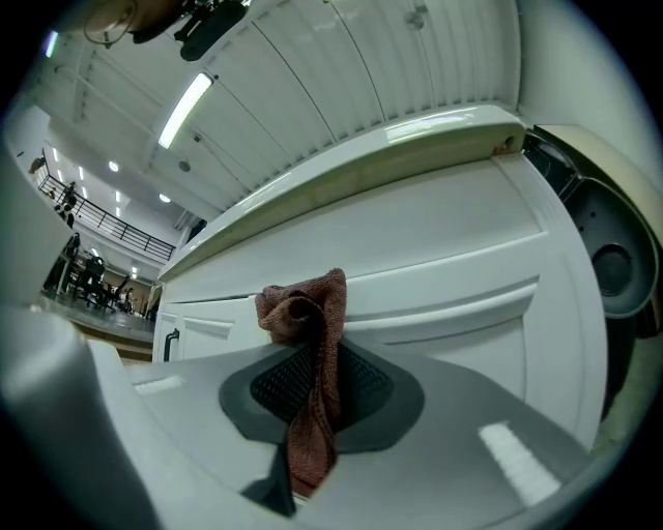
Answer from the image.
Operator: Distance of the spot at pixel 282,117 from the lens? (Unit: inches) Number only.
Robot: 62.3
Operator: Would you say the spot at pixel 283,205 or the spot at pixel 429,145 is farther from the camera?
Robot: spot at pixel 283,205
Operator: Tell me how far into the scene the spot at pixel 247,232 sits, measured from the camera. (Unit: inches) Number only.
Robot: 8.6
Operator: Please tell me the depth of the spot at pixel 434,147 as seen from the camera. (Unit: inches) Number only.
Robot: 4.4
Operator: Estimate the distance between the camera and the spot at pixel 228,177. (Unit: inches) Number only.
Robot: 92.1
